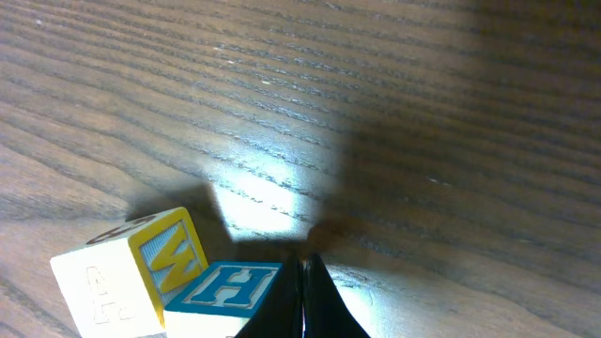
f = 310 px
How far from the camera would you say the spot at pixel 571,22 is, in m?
0.077 m
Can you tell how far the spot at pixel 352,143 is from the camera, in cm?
9.4 cm
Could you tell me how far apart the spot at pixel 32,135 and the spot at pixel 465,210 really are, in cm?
16.2 cm
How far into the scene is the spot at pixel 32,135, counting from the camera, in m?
0.122 m
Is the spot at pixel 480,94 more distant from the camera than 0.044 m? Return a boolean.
true
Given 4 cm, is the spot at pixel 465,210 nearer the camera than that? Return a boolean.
false
